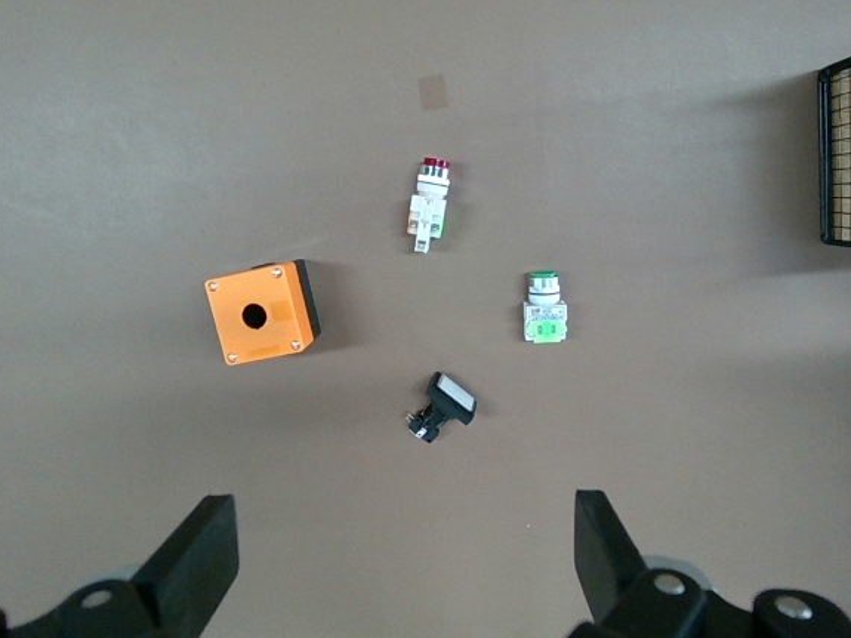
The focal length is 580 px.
Would you say the orange box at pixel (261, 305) is left or right of the gripper?
[A] right
[B] left
B
Tell me whether the jaws would still fall short of the orange box once pushed 0.2 m along their axis.
[A] Yes
[B] No
A
In the wrist cam, what up/down offset separates the end effector's pointing axis from the orange box in m?
Up: 0.019 m.
